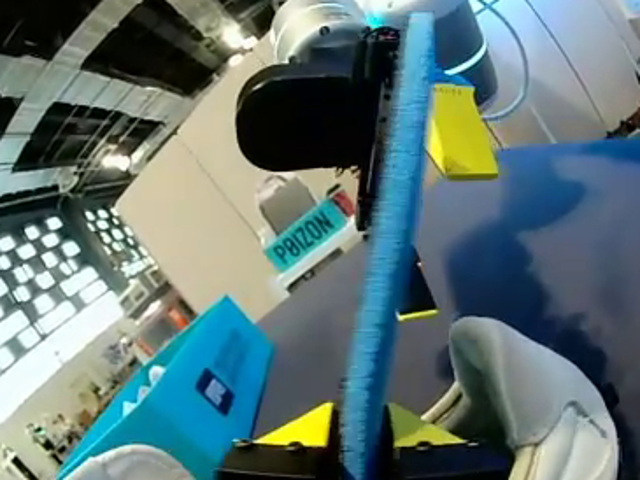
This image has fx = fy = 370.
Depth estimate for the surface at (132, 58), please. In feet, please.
Approximately 20 ft.

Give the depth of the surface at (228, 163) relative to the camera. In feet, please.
8 ft.

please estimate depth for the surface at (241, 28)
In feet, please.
It's 23 ft away.

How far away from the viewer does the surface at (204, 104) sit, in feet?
It's roughly 7 ft from the lens.

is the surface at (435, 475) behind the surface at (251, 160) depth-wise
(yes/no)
no

